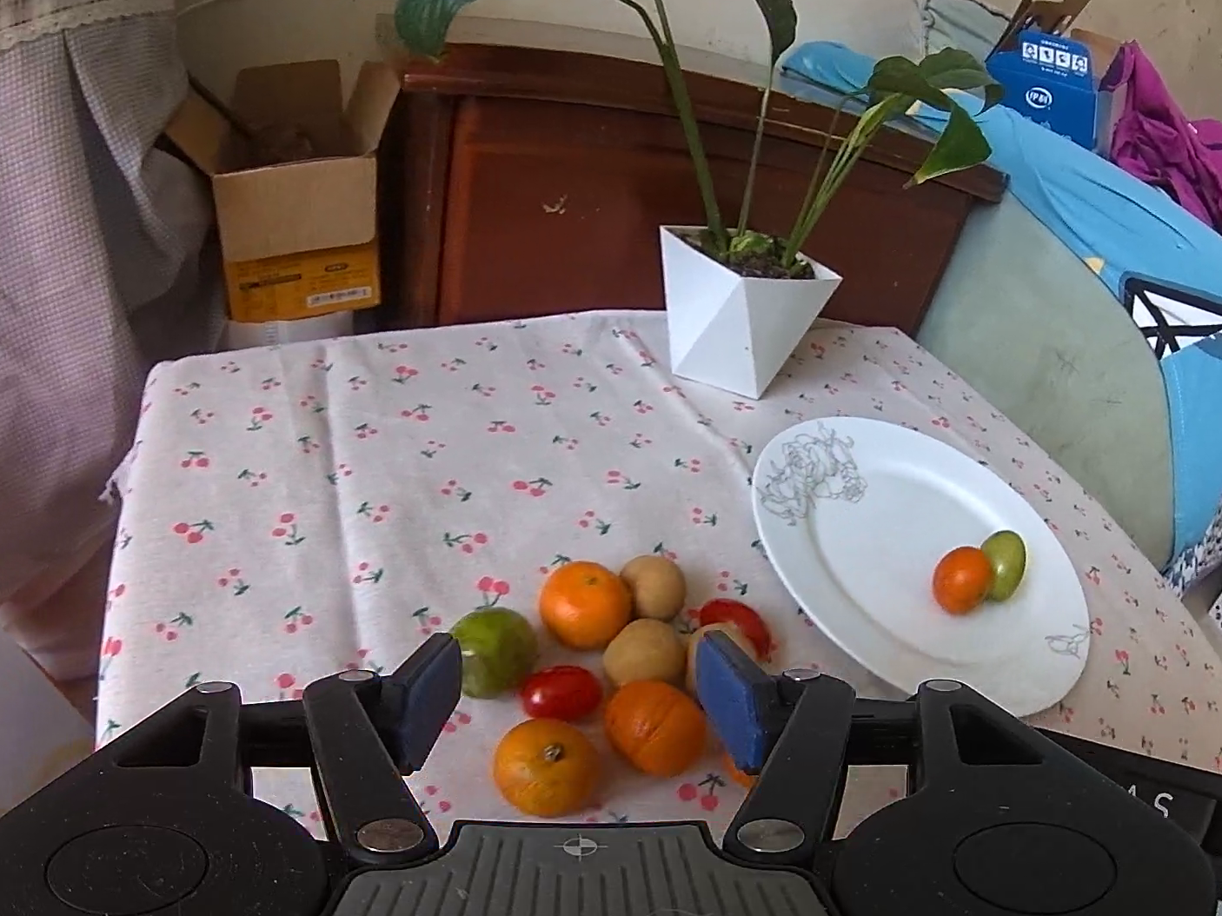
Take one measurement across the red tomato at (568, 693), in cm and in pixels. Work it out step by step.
Real size ≈ 2.7 cm
Opposite edges: (521, 688), (603, 697)
Size in the image = √((603 - 521)² + (697 - 688)²) = 82 px
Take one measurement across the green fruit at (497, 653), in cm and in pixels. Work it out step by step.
Real size ≈ 2.8 cm
Opposite edges: (488, 607), (505, 692)
Size in the image = √((505 - 488)² + (692 - 607)²) = 87 px
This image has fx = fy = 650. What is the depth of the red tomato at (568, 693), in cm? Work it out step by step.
Depth = focal length × real size / size in the image = 650 × 2.7 / 82 = 21.4 cm
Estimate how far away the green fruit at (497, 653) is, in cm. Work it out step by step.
Depth = focal length × real size / size in the image = 650 × 2.8 / 87 = 20.9 cm
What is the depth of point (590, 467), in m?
0.312
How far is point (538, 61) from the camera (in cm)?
28.1
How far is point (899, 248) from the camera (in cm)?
46.6
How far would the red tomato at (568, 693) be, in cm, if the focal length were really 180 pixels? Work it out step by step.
Depth = focal length × real size / size in the image = 180 × 2.7 / 82 = 5.9 cm
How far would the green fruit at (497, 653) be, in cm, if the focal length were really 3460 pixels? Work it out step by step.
Depth = focal length × real size / size in the image = 3460 × 2.8 / 87 = 111.4 cm
